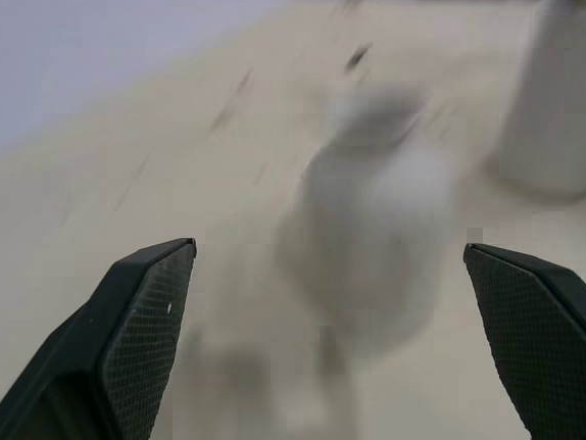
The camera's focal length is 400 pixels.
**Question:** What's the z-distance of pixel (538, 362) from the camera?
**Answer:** 2.8 inches

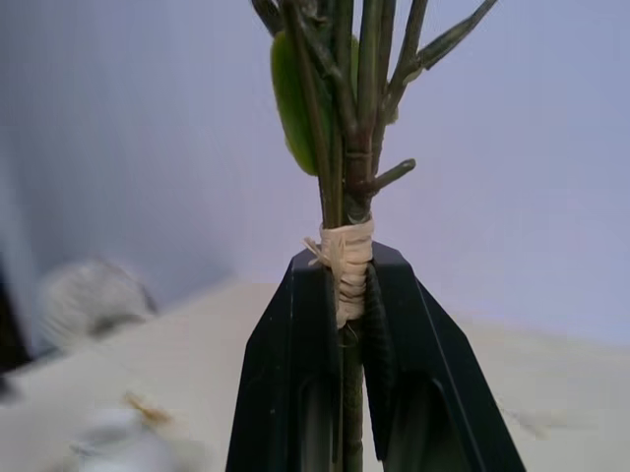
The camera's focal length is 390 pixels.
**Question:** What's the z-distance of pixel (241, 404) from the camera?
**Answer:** 2.4 inches

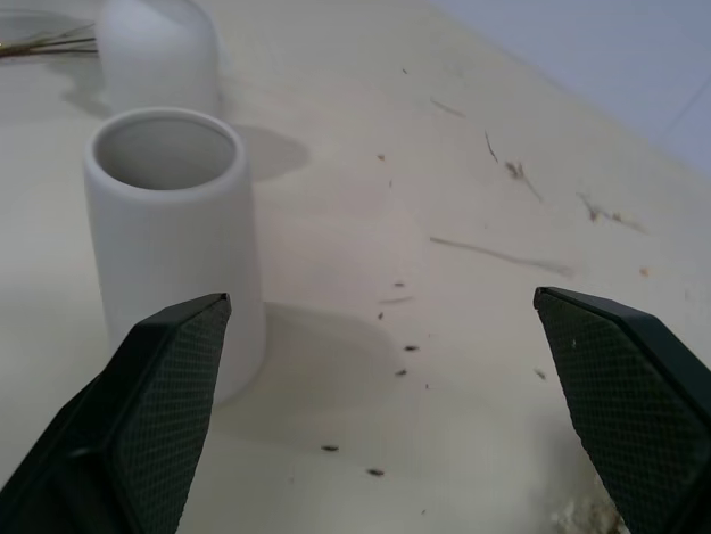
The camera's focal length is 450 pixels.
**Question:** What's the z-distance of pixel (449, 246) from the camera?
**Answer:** 12.0 inches

